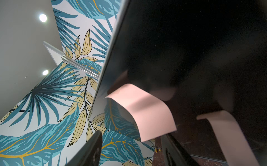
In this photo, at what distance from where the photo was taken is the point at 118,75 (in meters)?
0.079

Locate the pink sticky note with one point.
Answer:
[144,113]

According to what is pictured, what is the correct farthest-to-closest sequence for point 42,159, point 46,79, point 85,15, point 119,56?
1. point 46,79
2. point 42,159
3. point 85,15
4. point 119,56

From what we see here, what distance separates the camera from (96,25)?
0.456m

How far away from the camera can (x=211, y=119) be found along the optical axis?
0.272 feet

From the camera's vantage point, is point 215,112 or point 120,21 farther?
point 215,112

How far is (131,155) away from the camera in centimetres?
69.2

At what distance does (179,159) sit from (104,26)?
0.511 m

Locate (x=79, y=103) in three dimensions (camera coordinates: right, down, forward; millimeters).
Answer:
(-379, 148, 679)

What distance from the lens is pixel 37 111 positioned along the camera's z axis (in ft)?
1.879

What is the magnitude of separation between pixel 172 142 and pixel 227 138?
0.143 feet

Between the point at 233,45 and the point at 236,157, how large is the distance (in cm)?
8.3

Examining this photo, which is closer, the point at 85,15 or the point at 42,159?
the point at 85,15

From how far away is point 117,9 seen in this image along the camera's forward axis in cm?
37.1

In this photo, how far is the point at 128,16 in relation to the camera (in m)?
0.042

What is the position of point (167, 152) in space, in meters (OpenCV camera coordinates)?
(0.032, 0.059, 0.082)

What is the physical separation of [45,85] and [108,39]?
538 mm

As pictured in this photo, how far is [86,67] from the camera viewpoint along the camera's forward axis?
2.537 feet
